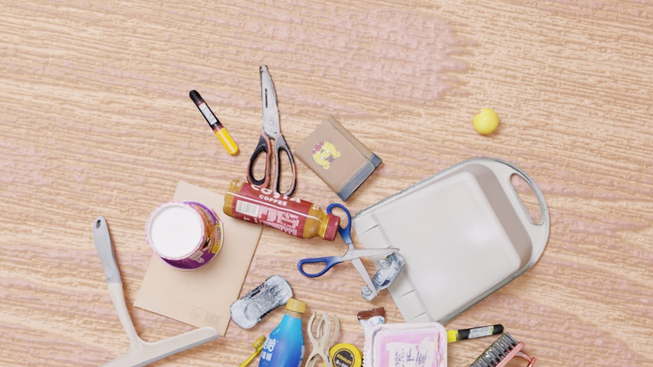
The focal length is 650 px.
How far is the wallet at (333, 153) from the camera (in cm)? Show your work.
Edge pixels: (311, 132), (363, 182)
Physical size across the line of sight: about 11.4 cm
Apparent size = sqrt((363 - 311)^2 + (182 - 132)^2) = 72 px
Depth = focal length * physical size / apparent size = 650 * 11.4 / 72 = 102.9 cm
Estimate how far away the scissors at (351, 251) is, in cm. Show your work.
Edge pixels: (299, 260), (373, 298)
Physical size across the line of sight: about 12.8 cm
Apparent size = sqrt((373 - 299)^2 + (298 - 260)^2) = 83 px
Depth = focal length * physical size / apparent size = 650 * 12.8 / 83 = 100.2 cm
